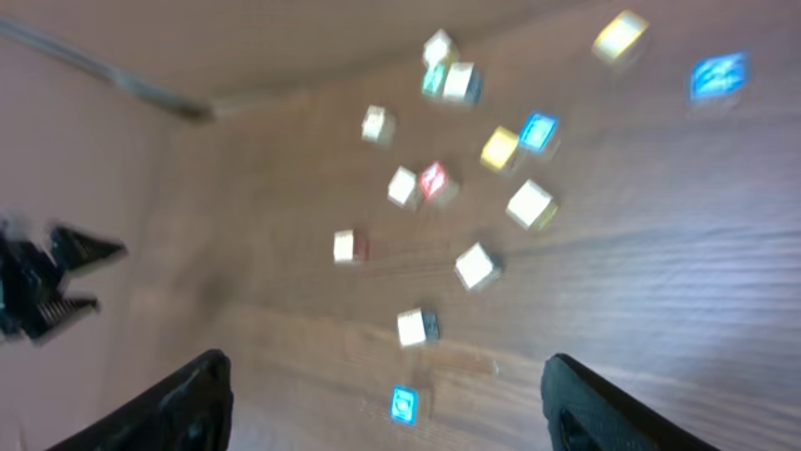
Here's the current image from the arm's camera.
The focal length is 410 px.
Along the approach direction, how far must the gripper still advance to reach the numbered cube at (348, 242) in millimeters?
380
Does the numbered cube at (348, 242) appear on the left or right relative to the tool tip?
left
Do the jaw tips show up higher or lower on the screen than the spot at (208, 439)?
higher
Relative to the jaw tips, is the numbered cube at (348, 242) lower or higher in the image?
higher
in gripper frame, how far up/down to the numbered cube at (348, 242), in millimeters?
160 down
